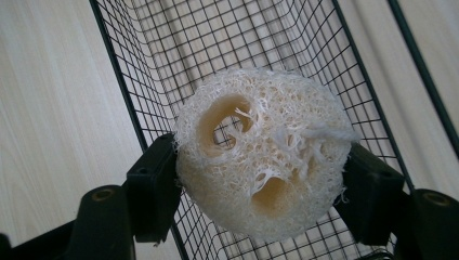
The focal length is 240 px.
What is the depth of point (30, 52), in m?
0.241
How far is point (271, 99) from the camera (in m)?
0.078
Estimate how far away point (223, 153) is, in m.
0.080
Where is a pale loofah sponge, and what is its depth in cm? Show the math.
Pixel: (263, 184)
Endpoints: (176, 126), (341, 176)
Apparent size = √((341 − 176)² + (176 − 126)²) = 172 px
Physical size ≈ 6.0 cm
Distance from the camera = focal length × physical size ÷ apparent size = 240 × 6.0 ÷ 172 = 8.4 cm
